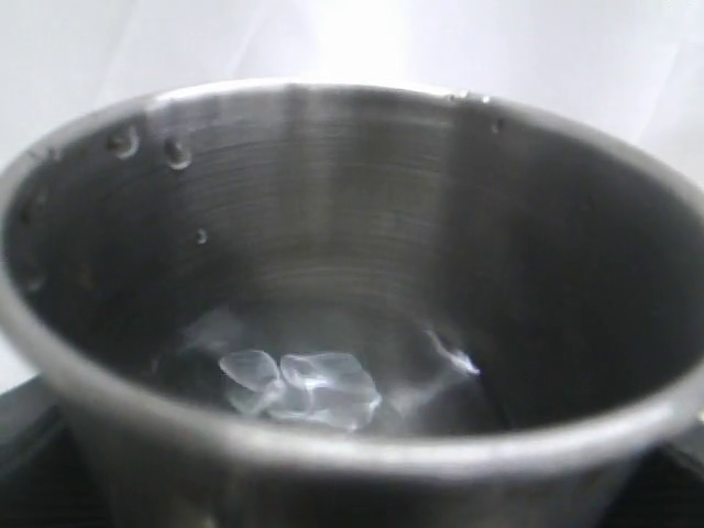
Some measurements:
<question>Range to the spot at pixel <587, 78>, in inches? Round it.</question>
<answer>11 in</answer>
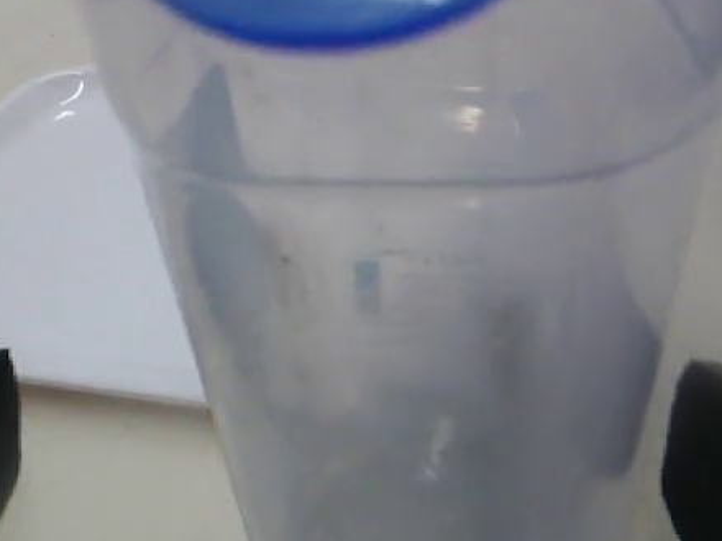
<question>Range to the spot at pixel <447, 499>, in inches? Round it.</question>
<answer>8 in</answer>
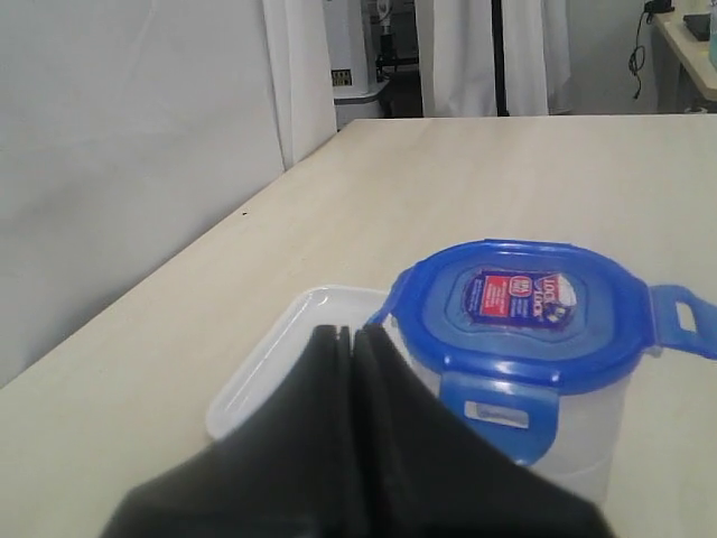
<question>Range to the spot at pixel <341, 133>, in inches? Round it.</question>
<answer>38 in</answer>
